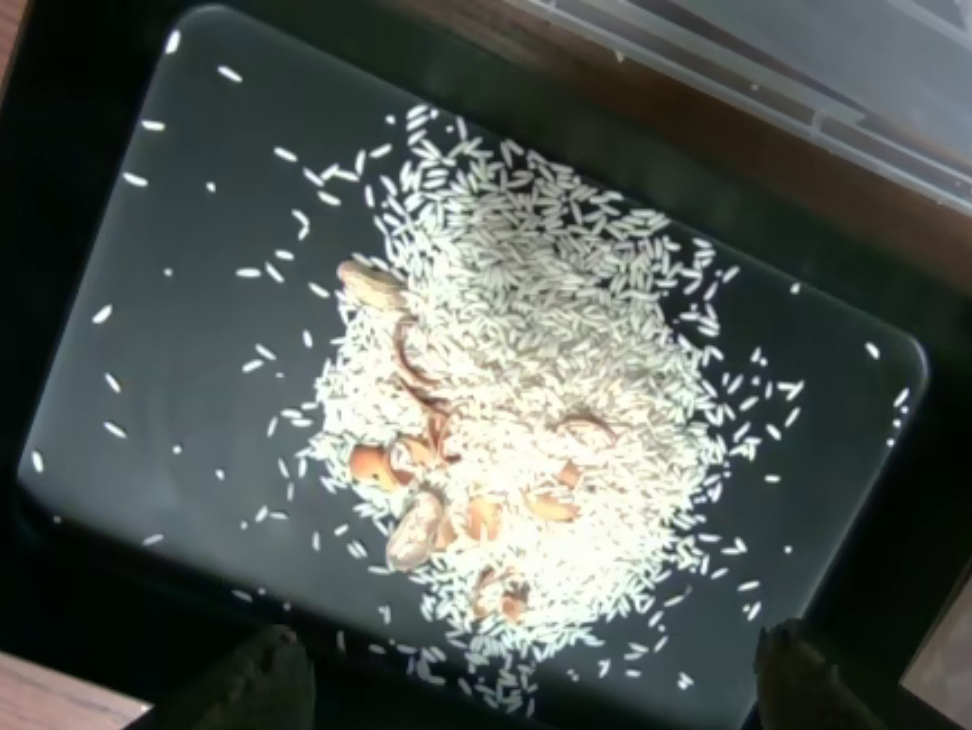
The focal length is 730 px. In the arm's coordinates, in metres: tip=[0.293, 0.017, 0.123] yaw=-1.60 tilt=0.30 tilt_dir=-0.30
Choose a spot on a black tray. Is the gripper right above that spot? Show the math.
Black tray: pixel (63, 598)
Where the gripper would land: (488, 448)
Error right in the image: about -0.124 m
Error up in the image: about -0.043 m
Image right, in the arm's axes = (cos(yaw), sin(yaw)) = (cos(-1.60), sin(-1.60)) = (-0.029, -1.000)
Image up, in the arm's axes = (-sin(yaw), cos(yaw)) = (1.000, -0.029)
Move = error right * image right + error up * image up = -0.124 * (-0.029, -1.000) + (-0.043) * (1.000, -0.029) = (-0.039, 0.125) m
New position = tip + move = (0.293, 0.017) + (-0.039, 0.125) = (0.254, 0.142) m
Distance to move = sqrt((-0.039)^2 + 0.125^2) = 0.131 m
Lined up (within 0.02 m)? 0.131 >= 0.02, so no
